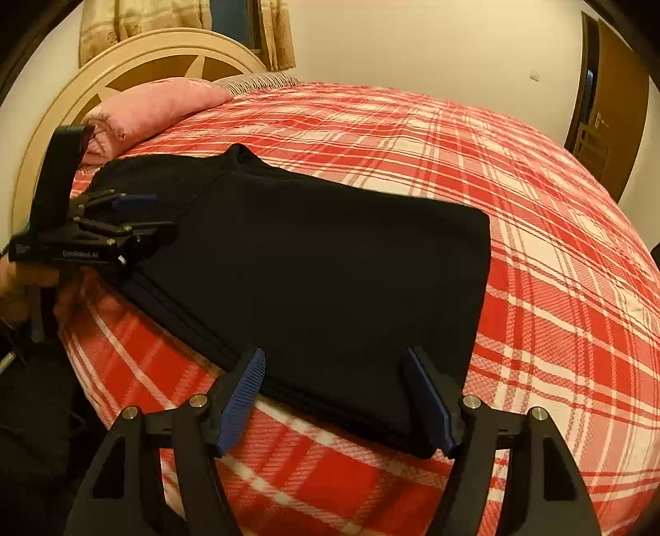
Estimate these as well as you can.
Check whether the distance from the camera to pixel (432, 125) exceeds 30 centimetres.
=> yes
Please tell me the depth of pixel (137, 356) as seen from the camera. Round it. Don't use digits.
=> thirteen centimetres
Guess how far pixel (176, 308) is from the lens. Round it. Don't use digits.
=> fifteen centimetres
